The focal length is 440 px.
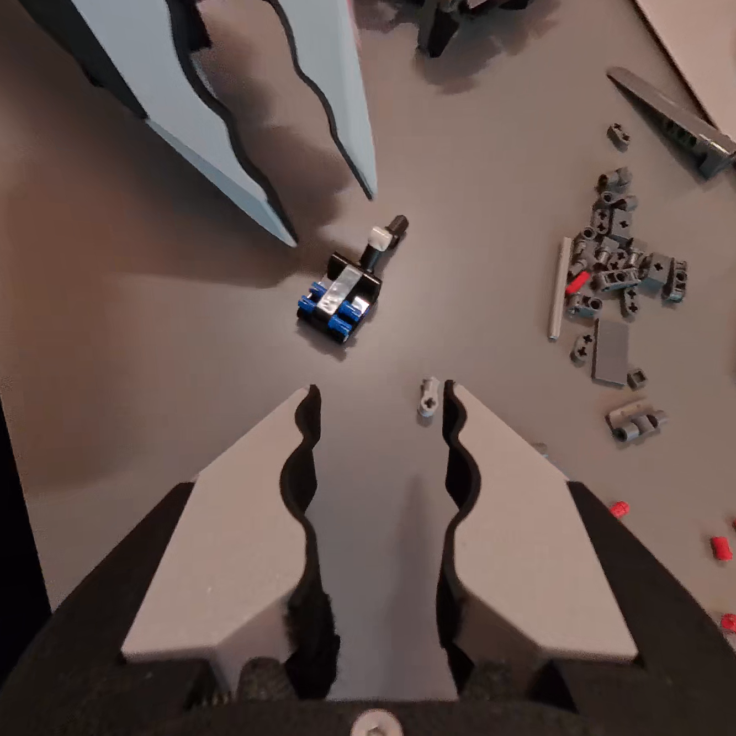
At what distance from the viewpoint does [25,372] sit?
0.18 meters

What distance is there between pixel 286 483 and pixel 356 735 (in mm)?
52

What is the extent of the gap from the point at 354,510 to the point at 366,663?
5.7cm

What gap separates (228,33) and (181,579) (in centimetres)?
28.1

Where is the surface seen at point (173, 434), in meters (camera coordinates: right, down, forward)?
(-0.077, 0.029, 0.178)

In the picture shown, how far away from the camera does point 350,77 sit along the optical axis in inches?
6.70

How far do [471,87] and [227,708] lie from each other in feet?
0.98

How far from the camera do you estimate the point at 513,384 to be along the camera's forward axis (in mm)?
202

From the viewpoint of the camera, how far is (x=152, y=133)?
0.23 meters

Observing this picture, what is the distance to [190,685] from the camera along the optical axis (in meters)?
0.05

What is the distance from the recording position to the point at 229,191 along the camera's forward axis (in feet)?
0.61

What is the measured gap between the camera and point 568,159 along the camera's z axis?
10.05 inches

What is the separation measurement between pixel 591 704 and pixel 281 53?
0.30 metres

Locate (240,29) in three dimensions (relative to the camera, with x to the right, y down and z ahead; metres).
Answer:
(-0.065, -0.170, 0.262)

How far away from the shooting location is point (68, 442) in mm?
173

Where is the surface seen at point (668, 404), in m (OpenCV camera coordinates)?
(0.143, 0.019, 0.206)

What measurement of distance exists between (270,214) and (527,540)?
0.523 ft

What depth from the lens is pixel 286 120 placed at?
0.24m
